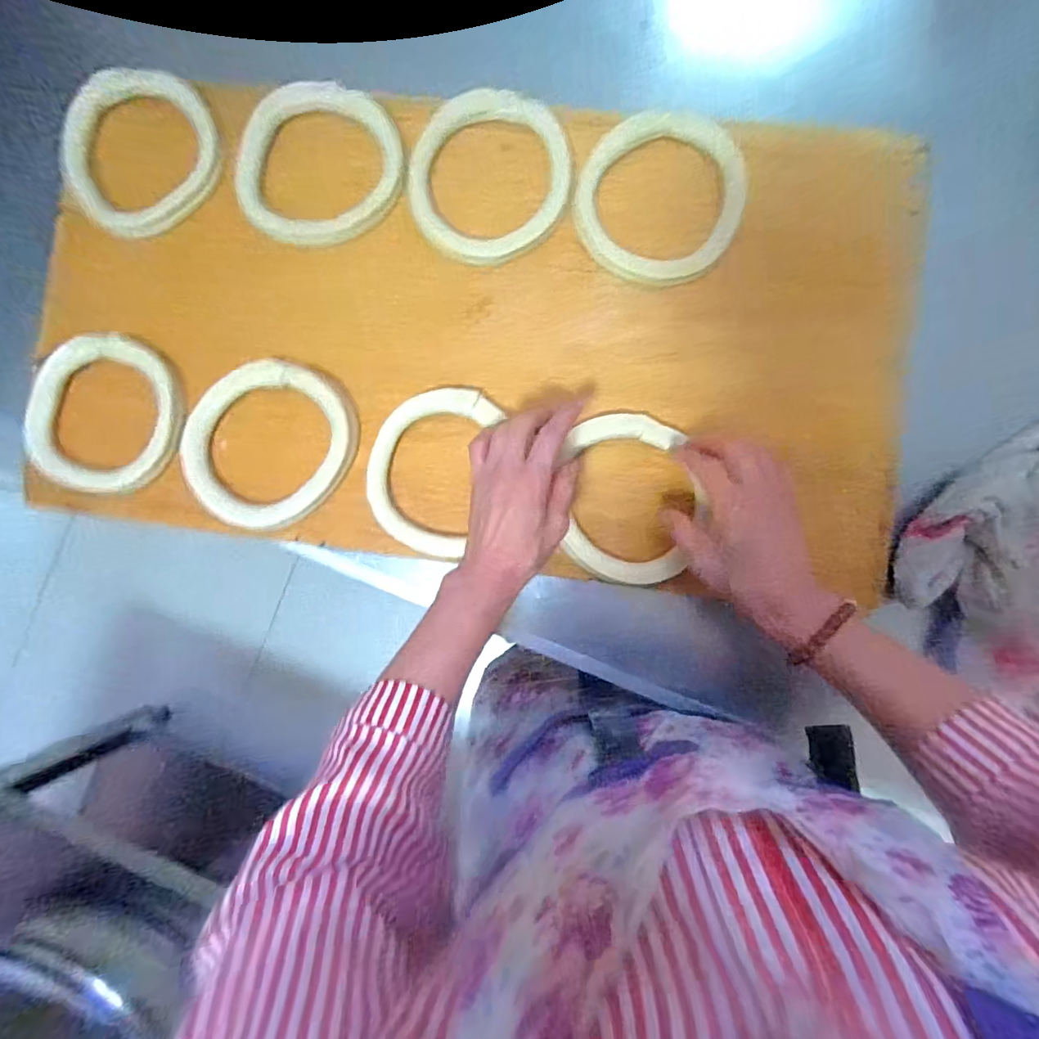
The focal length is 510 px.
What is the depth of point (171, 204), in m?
0.473
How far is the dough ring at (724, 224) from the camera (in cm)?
44.4
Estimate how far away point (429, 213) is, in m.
0.442
